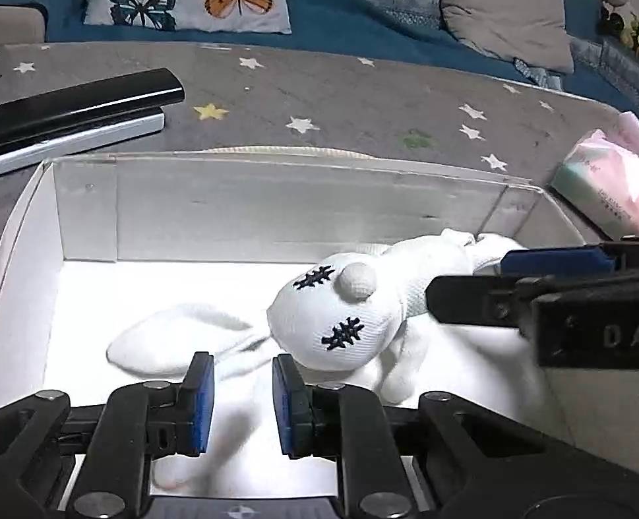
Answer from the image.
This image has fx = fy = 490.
1. How far does the camera sit from pixel column 328, row 119? (Unit: inches) Digits only.
16.0
2. Tell me how far into the scene pixel column 208, row 105 sits, measured from the camera. (Unit: inches) Digits only.
15.1
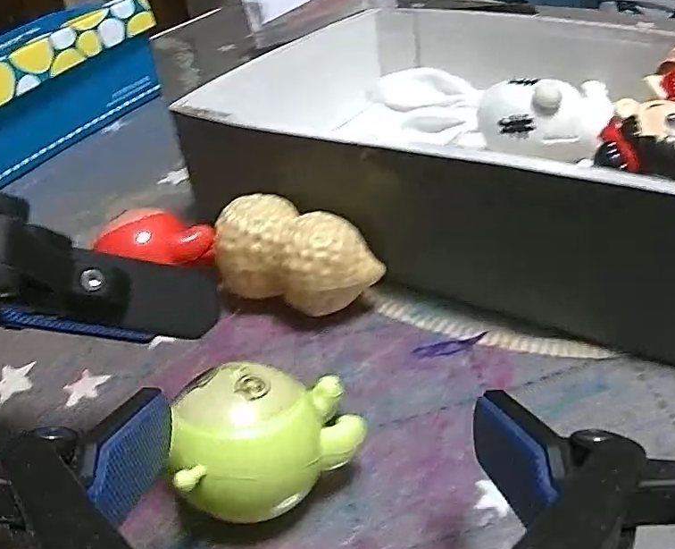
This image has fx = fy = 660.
3. How far does the camera sit from pixel column 76, row 301? (Unit: inches) Digits only.
5.9
4. Tell me how far into the scene pixel column 637, row 367 sits, measured from the camera. (Unit: inches) Digits only.
9.0
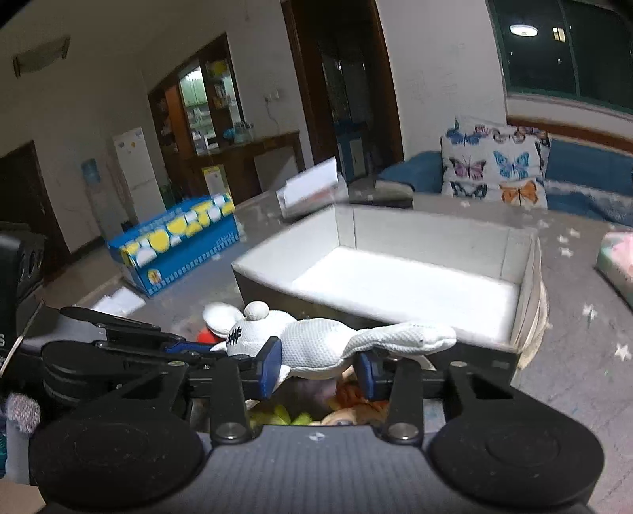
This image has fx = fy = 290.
5. How far does the camera sit from pixel column 265, row 178? (Unit: inches) Digits only.
118.3
6. Tell me how far into the scene pixel column 517, row 65 sits, measured from the camera. (Unit: inches) Digits only.
59.2
